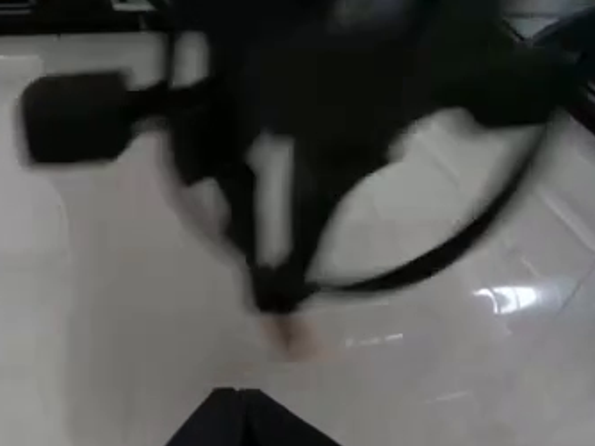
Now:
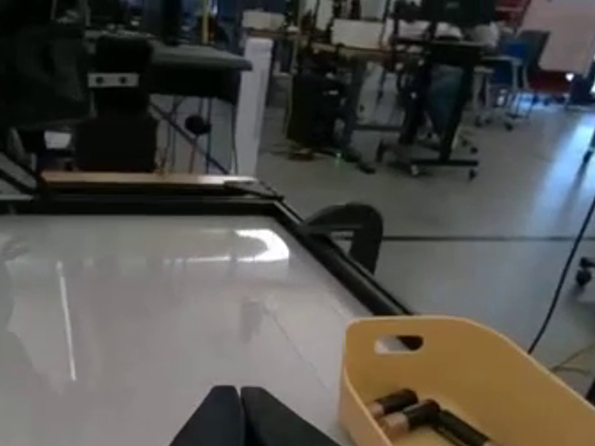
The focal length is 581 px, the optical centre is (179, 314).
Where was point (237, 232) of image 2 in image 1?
hidden
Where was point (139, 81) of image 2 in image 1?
out of view
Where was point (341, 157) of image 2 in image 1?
out of view
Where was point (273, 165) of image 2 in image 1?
out of view
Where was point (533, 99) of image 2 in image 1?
out of view
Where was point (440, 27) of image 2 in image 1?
out of view
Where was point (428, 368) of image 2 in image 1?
out of view
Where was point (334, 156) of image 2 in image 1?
out of view
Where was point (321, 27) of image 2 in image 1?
out of view
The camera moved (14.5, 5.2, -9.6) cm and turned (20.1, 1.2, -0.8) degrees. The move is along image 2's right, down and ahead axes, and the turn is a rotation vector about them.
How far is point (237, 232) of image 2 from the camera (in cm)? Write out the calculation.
In image 1: hidden, so can't triangulate
Depth by eye: about 64.9 cm
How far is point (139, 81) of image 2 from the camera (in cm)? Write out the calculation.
In image 1: out of view, so can't triangulate
Depth by eye: about 46.3 cm
